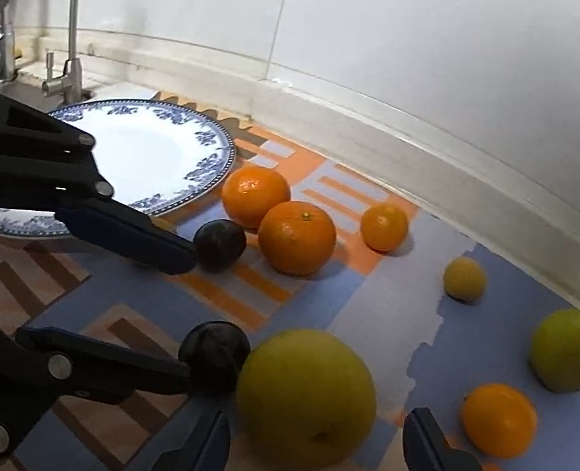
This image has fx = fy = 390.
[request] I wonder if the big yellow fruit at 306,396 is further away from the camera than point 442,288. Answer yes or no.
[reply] no
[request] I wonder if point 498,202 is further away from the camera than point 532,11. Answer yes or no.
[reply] yes
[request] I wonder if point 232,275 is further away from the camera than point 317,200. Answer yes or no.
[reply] no
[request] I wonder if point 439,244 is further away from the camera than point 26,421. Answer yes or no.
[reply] yes
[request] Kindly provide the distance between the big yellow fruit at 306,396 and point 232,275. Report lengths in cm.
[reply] 10.5
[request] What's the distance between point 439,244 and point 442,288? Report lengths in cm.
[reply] 4.5
